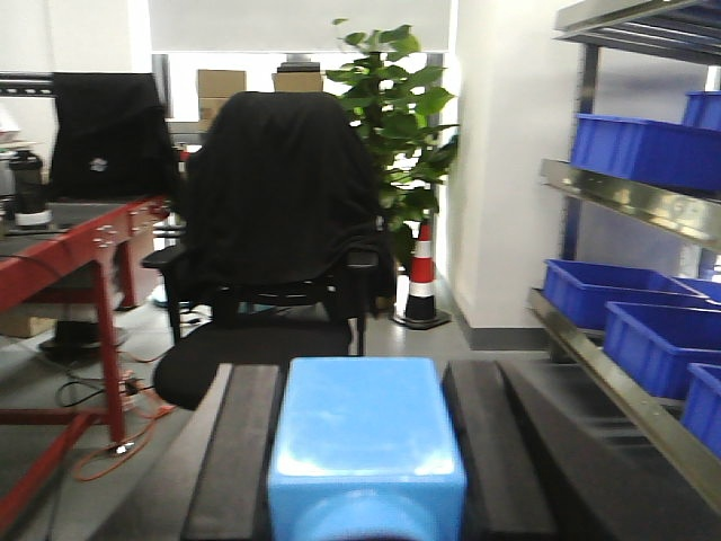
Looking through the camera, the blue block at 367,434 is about 0.09 m away.
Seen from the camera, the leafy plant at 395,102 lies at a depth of 2.75 m.
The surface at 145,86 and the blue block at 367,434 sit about 1.98 m from each other.
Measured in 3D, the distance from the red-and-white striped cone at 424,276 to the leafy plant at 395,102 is 0.88 m.
